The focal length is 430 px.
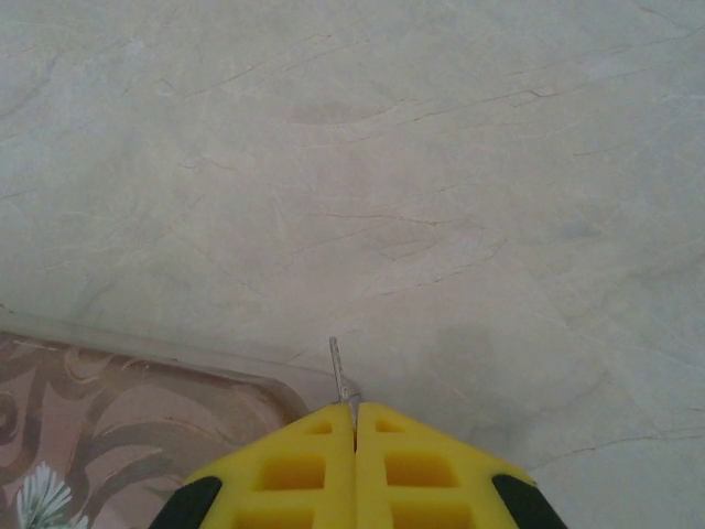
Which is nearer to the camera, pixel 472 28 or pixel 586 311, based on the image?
pixel 586 311

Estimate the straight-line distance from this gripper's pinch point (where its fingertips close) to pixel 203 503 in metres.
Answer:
0.040

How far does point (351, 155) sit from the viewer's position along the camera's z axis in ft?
0.629

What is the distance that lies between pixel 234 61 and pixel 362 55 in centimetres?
6.7

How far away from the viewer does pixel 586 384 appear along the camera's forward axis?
154mm

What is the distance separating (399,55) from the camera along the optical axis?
19.6cm

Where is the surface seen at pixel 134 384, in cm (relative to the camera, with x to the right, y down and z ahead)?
(-9.2, 5.1, 18.6)

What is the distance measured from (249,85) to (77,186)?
0.105 m

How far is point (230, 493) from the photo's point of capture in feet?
0.200

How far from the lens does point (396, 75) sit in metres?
0.194

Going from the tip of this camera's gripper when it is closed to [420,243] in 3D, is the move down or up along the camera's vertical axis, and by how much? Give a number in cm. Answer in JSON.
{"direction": "up", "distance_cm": 4.4}

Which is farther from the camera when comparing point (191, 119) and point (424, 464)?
point (191, 119)

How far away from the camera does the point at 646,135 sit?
0.165 meters

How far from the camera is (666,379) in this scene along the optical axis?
14.8cm

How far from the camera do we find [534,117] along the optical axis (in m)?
0.176

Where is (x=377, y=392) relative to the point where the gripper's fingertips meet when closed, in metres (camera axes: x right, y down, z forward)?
(0.010, 0.015, 0.077)

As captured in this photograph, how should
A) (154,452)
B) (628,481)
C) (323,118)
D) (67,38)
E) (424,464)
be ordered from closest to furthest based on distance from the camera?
(424,464), (628,481), (154,452), (323,118), (67,38)

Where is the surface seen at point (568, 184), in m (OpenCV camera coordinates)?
(0.087, -0.032, 0.168)

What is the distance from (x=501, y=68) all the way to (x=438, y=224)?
7.3 centimetres

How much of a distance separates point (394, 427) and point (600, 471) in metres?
0.111

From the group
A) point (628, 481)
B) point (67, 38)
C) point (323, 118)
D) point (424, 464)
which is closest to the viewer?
point (424, 464)

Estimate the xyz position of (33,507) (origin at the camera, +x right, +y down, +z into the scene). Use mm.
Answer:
(-135, 104, 185)

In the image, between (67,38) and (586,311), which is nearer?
(586,311)

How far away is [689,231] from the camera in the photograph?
0.155 metres

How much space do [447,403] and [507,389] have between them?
2.2 centimetres

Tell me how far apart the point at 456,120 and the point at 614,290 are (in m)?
0.091

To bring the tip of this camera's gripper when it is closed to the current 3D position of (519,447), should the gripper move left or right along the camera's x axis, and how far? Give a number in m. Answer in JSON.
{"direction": "right", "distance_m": 0.060}
